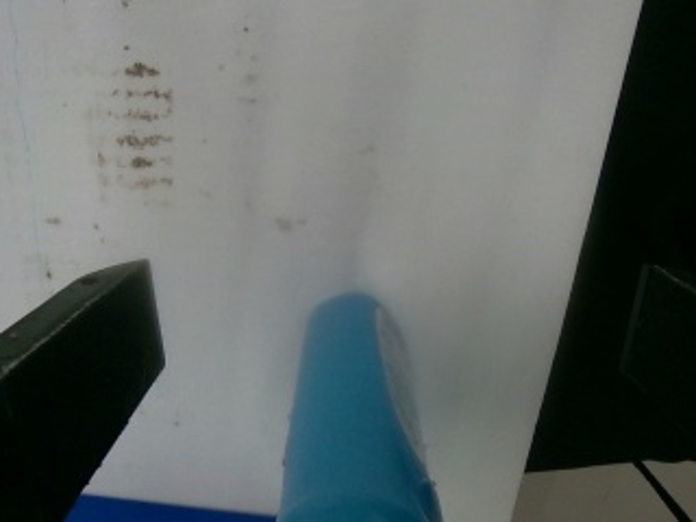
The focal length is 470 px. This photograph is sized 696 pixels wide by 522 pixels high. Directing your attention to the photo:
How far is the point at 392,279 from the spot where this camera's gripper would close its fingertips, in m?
0.150

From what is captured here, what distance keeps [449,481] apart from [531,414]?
0.068 meters

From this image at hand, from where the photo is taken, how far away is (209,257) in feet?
0.852

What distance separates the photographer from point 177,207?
252mm

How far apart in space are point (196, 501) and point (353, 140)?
250mm

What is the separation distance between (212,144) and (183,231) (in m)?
0.050

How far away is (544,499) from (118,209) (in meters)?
1.199

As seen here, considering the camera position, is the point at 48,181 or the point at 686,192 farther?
the point at 686,192

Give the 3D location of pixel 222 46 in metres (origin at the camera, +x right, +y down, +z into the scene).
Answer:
(-0.061, -0.105, 0.229)

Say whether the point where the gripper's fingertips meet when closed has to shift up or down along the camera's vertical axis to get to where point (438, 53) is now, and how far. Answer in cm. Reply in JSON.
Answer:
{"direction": "up", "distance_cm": 10.9}

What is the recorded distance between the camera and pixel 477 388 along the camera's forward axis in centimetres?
28.2

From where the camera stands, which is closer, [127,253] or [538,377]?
[127,253]

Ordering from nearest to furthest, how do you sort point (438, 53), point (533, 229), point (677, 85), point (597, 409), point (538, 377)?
point (438, 53), point (533, 229), point (538, 377), point (677, 85), point (597, 409)

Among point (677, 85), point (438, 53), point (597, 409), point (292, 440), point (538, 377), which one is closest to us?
point (292, 440)

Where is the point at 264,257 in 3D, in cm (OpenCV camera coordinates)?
(-4.6, -0.2, 25.9)

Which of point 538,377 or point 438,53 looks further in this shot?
point 538,377

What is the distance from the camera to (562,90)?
23.4cm

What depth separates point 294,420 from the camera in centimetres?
16.8

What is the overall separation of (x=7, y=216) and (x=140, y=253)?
74 millimetres

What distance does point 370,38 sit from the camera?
0.747 ft

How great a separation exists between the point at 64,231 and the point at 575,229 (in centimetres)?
27.8

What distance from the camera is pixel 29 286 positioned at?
10.43 inches

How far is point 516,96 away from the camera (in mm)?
235

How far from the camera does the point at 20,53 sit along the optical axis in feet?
0.756

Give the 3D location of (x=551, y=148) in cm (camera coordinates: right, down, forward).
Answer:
(10.4, -5.7, 24.2)

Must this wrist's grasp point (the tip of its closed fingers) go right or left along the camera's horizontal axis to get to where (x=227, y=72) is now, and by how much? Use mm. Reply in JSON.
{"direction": "left", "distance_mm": 68}

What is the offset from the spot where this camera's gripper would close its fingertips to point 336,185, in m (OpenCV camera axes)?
(-0.015, -0.047, 0.135)
